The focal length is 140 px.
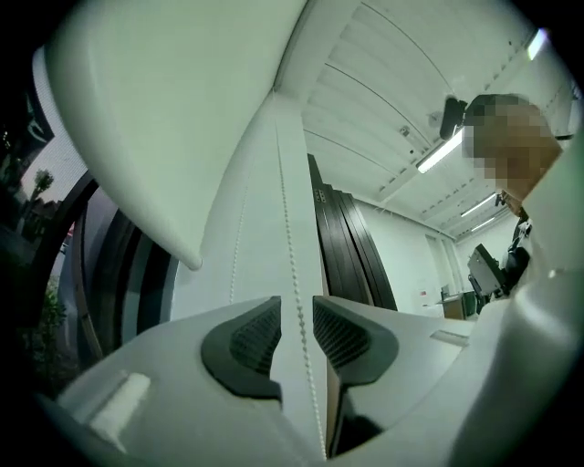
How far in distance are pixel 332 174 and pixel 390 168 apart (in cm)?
96.7

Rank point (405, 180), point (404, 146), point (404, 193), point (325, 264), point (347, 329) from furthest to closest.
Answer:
1. point (404, 193)
2. point (405, 180)
3. point (404, 146)
4. point (325, 264)
5. point (347, 329)

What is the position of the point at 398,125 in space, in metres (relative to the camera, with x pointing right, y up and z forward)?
(1.297, 1.333, 1.205)

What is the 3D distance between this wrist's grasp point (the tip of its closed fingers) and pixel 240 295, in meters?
0.13

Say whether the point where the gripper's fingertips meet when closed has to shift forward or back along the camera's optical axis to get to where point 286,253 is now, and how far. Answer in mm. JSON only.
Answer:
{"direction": "forward", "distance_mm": 142}

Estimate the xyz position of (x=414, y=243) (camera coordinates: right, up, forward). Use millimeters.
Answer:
(2821, -253, 2612)

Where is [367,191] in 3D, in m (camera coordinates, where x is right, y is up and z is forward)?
(1.366, 0.770, 2.339)

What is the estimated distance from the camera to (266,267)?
8.97 inches

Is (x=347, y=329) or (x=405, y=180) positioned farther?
(x=405, y=180)

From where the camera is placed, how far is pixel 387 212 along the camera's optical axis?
2.67 metres

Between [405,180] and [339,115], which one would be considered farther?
[405,180]

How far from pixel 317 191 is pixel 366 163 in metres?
1.92

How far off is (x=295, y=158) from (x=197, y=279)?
40.7 cm

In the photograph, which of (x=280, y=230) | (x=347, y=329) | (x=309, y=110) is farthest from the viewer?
(x=309, y=110)

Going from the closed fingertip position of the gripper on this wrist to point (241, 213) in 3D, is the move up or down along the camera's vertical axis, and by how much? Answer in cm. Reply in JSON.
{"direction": "up", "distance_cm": 8.9}

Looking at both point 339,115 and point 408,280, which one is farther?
point 408,280

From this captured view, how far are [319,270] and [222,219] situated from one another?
209 millimetres

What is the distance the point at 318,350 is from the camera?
7.40 inches

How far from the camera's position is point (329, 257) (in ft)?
1.12

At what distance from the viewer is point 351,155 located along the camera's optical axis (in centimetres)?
170.0

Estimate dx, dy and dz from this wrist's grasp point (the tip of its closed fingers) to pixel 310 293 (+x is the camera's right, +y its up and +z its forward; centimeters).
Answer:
(2.2, -5.5, 12.2)

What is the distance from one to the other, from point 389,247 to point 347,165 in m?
1.59

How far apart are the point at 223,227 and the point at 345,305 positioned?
0.748ft

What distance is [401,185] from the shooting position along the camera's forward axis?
192.2 centimetres

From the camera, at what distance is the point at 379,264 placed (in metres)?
0.56

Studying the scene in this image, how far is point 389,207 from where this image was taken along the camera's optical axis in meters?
2.53

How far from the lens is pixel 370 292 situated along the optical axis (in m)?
0.48
